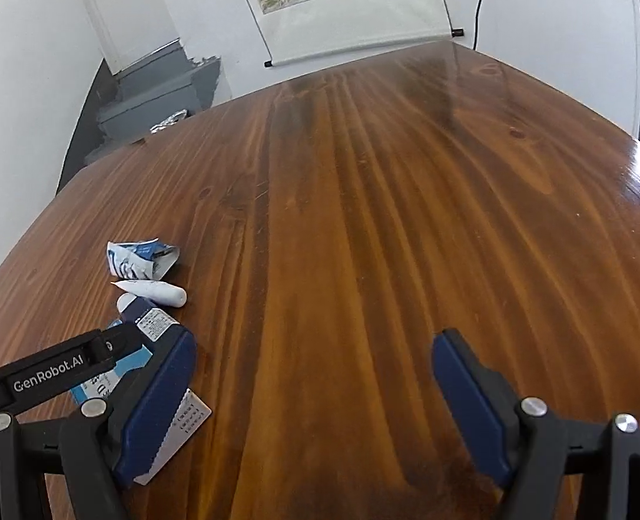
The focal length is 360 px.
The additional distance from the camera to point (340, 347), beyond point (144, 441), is 13.1 cm.
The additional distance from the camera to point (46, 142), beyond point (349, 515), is 129.7 cm.
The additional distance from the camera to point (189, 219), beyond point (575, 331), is 21.3 cm.
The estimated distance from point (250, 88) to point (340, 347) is 152.4 cm.
